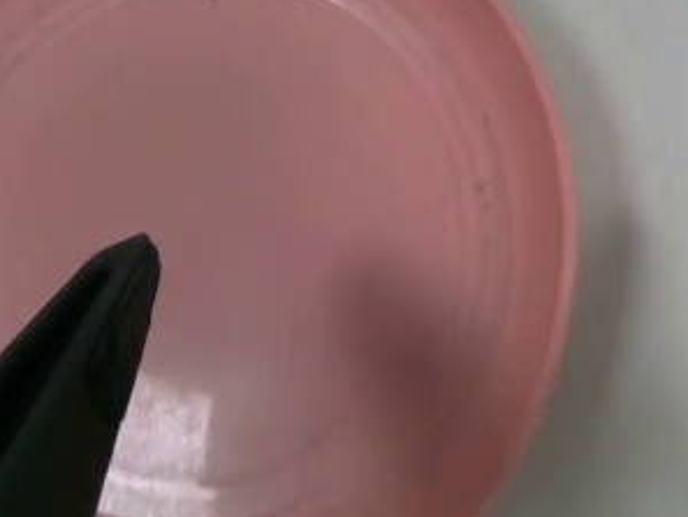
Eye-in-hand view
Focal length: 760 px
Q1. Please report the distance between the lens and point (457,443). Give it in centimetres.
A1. 14.5 cm

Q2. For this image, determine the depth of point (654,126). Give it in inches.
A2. 6.1 in

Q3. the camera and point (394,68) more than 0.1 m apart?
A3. Yes

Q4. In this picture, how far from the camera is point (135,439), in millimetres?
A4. 171 mm

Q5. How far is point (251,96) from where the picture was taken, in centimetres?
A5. 17.8 cm

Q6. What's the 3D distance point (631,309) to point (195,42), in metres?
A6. 0.115 m

